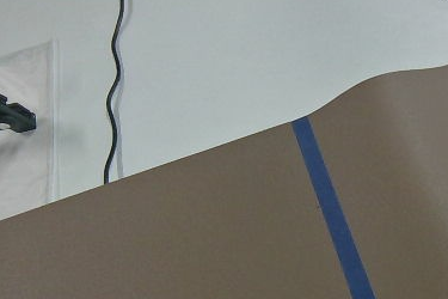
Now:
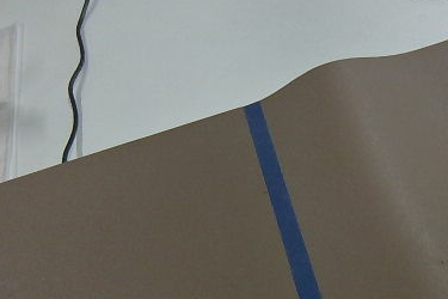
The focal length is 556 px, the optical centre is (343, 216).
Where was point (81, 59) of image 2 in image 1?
[118, 73]
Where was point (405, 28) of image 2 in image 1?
[439, 35]
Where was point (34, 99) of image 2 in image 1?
[72, 115]
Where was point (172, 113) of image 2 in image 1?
[210, 125]
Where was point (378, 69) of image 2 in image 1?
[424, 81]
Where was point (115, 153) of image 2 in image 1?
[166, 170]
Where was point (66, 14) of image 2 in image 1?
[101, 30]
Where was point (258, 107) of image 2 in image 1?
[306, 121]
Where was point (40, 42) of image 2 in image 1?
[76, 58]
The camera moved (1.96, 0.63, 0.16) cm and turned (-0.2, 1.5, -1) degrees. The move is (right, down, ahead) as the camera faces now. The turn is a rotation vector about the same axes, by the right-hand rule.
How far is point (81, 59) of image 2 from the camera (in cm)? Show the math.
Same point in image 1: (118, 73)
Lens distortion: small
With the camera's turn undone = (118, 73) rotated by (0.2, -1.5, 1) degrees = (103, 65)
Disparity in x = 103 − 81 = 22 px
Pixels from centre = 103 − 343 = -240 px
Depth = (focal length × move right − pixels from centre × move ahead) / disparity = (556 × 1.96 − (-240) × 0.16) / 22 = (1089.76 − (-38.4)) / 22 = 1128.16 / 22 = 51.3 cm
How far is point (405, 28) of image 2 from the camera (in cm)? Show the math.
Same point in image 1: (439, 35)
Lens distortion: small
With the camera's turn undone = (439, 35) rotated by (0.2, -1.5, 1) degrees = (427, 35)
Disparity in x = 427 − 405 = 22 px
Pixels from centre = 427 − 343 = 84 px
Depth = (focal length × move right − pixels from centre × move ahead) / disparity = (556 × 1.96 − 84 × 0.16) / 22 = (1089.76 − 13.44) / 22 = 1076.32 / 22 = 48.9 cm
